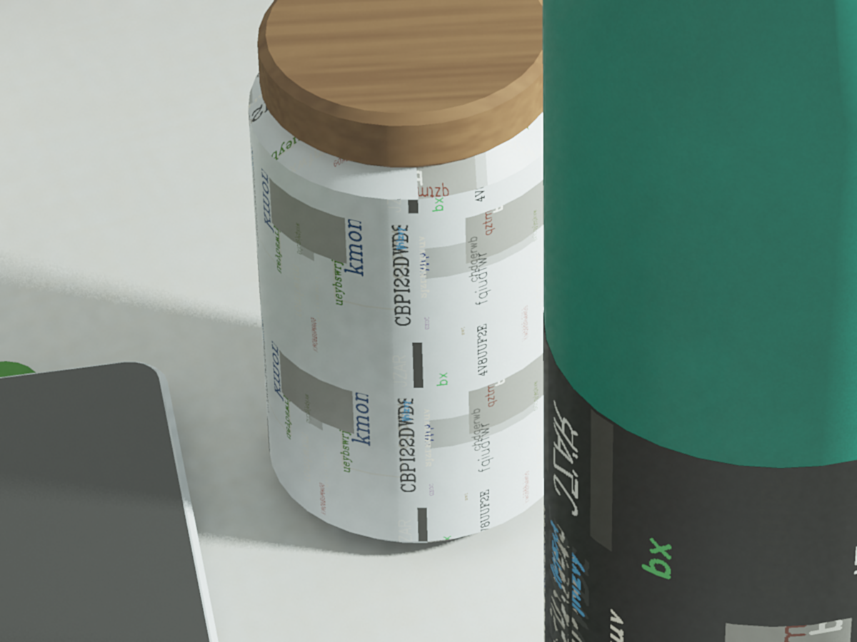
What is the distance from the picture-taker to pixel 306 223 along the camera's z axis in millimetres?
891

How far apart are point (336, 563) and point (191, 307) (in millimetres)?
103

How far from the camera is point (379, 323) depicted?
900 mm

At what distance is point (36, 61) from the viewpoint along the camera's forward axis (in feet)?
3.62

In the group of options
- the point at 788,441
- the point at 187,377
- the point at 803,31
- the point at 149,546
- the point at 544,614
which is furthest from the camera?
the point at 187,377

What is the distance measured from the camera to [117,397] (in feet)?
3.21

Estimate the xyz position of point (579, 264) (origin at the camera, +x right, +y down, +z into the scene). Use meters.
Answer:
(0.028, -0.010, 0.735)

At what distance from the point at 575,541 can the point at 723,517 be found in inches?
1.66

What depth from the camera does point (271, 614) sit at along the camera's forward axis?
93.3 centimetres

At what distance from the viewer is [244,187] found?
105.7 centimetres

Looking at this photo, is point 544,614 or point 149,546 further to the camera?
point 149,546

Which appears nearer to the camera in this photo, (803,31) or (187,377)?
(803,31)

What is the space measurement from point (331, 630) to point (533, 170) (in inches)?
4.79

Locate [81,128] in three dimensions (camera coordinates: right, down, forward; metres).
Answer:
(-0.093, -0.052, 1.078)

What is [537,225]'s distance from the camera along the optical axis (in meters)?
0.90

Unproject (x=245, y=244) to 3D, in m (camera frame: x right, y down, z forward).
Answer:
(-0.047, -0.020, 1.039)

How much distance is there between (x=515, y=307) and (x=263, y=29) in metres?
0.09

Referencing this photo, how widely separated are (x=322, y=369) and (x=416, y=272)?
0.04m

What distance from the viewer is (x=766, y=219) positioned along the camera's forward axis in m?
0.70

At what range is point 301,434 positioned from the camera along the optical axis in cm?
93.6

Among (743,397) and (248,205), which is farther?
(248,205)

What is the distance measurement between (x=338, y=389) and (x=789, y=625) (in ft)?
0.60

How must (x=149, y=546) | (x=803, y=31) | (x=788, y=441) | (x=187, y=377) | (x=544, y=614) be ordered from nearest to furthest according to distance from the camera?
(x=803, y=31)
(x=788, y=441)
(x=544, y=614)
(x=149, y=546)
(x=187, y=377)
